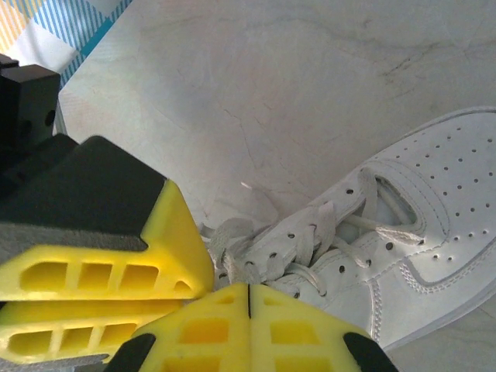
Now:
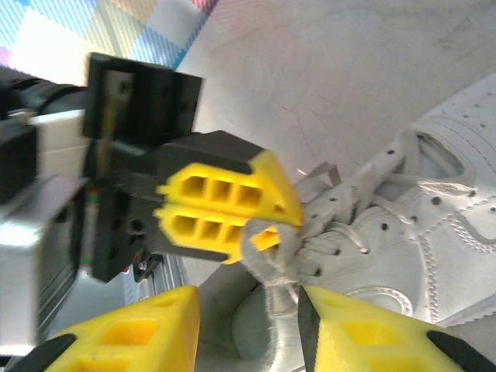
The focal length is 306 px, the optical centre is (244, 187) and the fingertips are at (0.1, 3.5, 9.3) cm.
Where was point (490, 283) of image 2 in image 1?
[422, 319]
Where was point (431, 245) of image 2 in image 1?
[380, 287]
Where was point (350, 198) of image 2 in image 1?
[312, 240]
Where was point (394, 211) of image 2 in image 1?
[352, 255]
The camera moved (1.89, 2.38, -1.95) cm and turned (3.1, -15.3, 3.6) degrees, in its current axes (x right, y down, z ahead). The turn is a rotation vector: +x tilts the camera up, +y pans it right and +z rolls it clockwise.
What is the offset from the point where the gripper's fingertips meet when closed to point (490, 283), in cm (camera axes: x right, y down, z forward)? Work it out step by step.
Match in image 1: (422, 319)
Lens distortion: small
Corrected for the turn = (422, 319) rotated by (-3.1, 15.3, -3.6) degrees = (575, 357)
Shift in x = 575 − 490 = 85 px
Pixels from centre = 575 − 244 = 331 px
Depth = (focal length × move right − pixels from centre × move ahead) ÷ shift = (306 × 1.89 − 331 × (-1.95)) ÷ 85 = (578.34 − (-645.45)) ÷ 85 = 1223.79 ÷ 85 = 14.4 cm
Right of the camera = (x − centre x) × depth ÷ focal length = (490 − 244) × 14.4 ÷ 306 = 11.6 cm
Down from the camera = (y − centre y) × depth ÷ focal length = (283 − 187) × 14.4 ÷ 306 = 4.5 cm
Offset = (right, down, depth) − fingertips = (11.6, 4.5, 14.4) − (0.1, 3.5, 9.3) = (11.5, 1.0, 5.1) cm
Is that point where the fingertips would close? no
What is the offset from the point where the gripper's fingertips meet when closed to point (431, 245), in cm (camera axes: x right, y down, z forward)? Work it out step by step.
Match in image 1: (380, 287)
Lens distortion: small
Corrected for the turn = (380, 287) rotated by (-3.1, 15.3, -3.6) degrees = (507, 313)
Shift in x = 507 − 431 = 76 px
Pixels from centre = 507 − 244 = 263 px
Depth = (focal length × move right − pixels from centre × move ahead) ÷ shift = (306 × 1.89 − 263 × (-1.95)) ÷ 76 = (578.34 − (-512.85)) ÷ 76 = 1091.19 ÷ 76 = 14.4 cm
Right of the camera ≈ 9.0 cm
Down from the camera ≈ 2.8 cm
Offset = (right, down, depth) − fingertips = (9.0, 2.8, 14.4) − (0.1, 3.5, 9.3) = (8.9, -0.7, 5.1) cm
Is that point where the fingertips would close? no
